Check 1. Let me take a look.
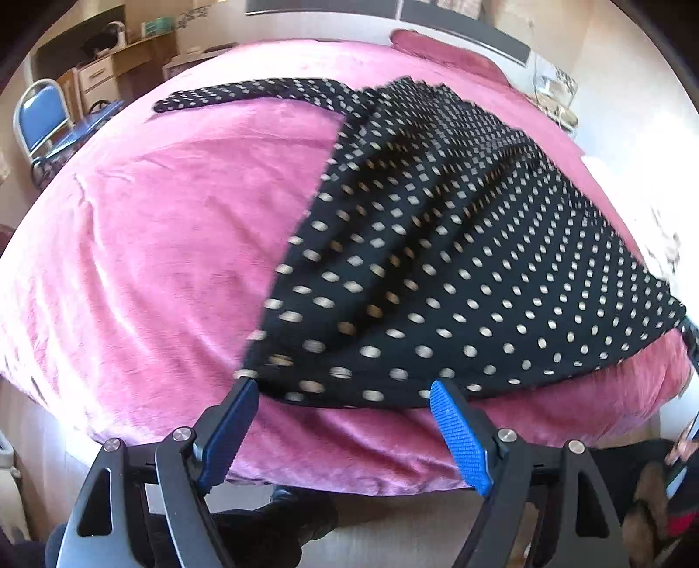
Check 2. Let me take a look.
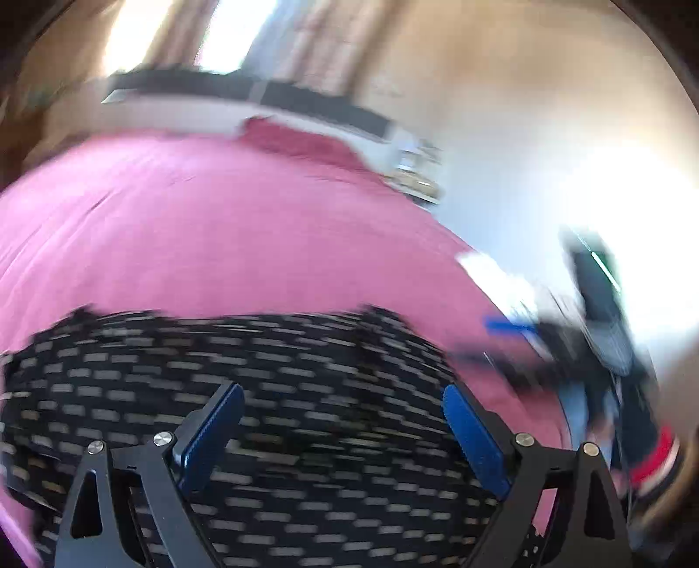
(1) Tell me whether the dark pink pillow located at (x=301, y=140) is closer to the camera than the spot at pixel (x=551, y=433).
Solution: No.
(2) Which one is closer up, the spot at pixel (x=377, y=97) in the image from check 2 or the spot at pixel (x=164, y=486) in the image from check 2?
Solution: The spot at pixel (x=164, y=486) in the image from check 2, by the look of it.
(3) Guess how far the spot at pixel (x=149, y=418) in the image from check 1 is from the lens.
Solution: About 10.8 centimeters.
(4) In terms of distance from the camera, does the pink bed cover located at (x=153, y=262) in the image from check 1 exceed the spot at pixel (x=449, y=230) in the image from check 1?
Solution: No.
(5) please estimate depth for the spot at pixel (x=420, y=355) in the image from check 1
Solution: Around 14.4 centimeters.
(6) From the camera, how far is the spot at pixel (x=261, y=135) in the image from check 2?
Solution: 109.3 centimeters or so.
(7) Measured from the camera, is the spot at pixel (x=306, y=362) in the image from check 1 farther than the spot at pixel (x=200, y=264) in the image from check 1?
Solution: No.
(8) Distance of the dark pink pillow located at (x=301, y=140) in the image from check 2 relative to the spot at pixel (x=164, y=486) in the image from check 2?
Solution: 141.2 centimeters or so.
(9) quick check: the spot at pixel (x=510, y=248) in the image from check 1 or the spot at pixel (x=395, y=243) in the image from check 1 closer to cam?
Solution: The spot at pixel (x=395, y=243) in the image from check 1 is in front.
